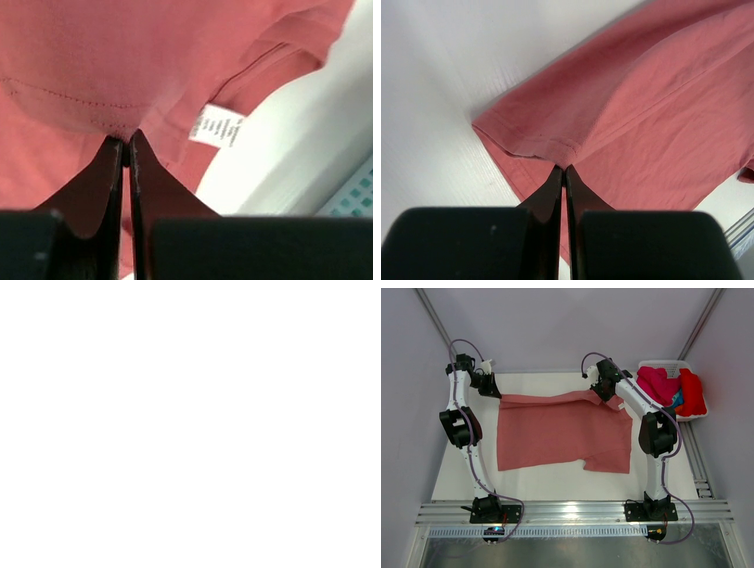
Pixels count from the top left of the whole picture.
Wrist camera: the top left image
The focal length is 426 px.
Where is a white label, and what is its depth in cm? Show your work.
Position in the image: (218, 126)
Opposite edges: (210, 145), (223, 109)
Size in the image = √((223 − 210)² + (145 − 109)²) = 38 px
Real size ≈ 2.5 cm
Distance = focal length × real size / size in the image = 426 × 2.5 / 38 = 28.0 cm
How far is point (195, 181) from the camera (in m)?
0.29
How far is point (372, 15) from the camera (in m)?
0.28
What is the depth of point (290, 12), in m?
0.23
